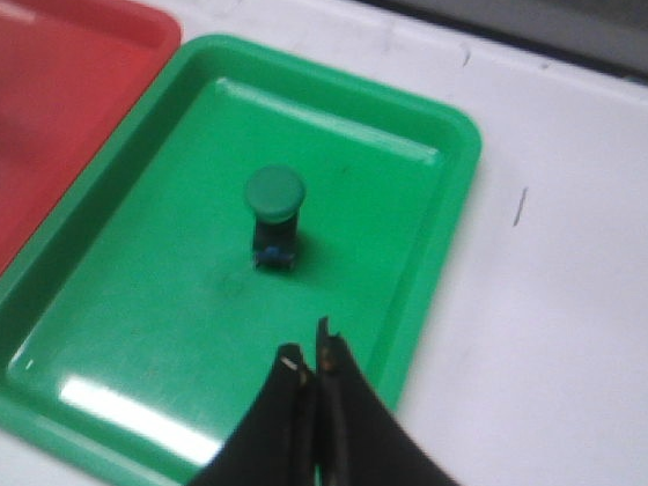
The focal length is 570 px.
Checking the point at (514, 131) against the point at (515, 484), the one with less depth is the point at (515, 484).
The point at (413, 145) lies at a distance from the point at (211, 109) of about 6.7 inches.
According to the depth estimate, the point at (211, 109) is 18.7 inches from the camera.
